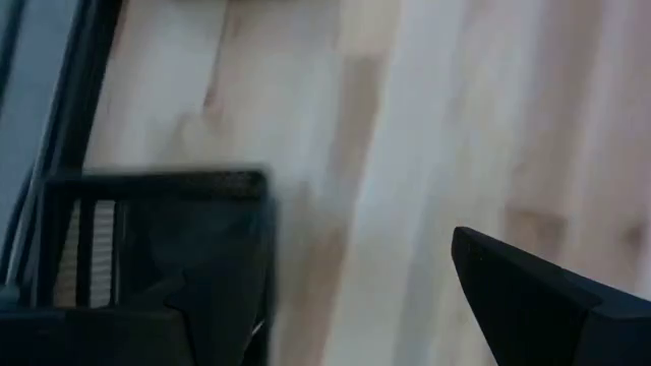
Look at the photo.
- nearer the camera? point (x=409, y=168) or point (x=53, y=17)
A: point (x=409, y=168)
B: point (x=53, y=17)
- A
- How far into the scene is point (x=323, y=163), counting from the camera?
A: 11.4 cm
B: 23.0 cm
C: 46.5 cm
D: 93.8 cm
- B
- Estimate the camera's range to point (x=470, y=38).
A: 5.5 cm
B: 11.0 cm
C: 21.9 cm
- C
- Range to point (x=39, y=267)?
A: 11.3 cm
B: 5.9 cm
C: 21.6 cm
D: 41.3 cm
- C
